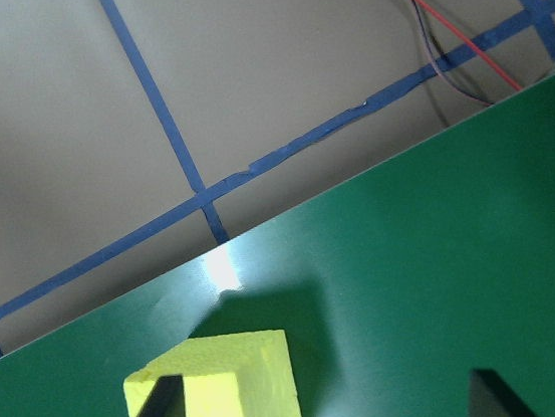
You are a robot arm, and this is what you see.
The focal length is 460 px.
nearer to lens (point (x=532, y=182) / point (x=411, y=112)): Point (x=532, y=182).
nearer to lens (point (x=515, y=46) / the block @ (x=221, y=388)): The block @ (x=221, y=388).
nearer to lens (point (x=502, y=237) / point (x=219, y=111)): Point (x=502, y=237).
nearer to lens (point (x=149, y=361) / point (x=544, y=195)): Point (x=544, y=195).
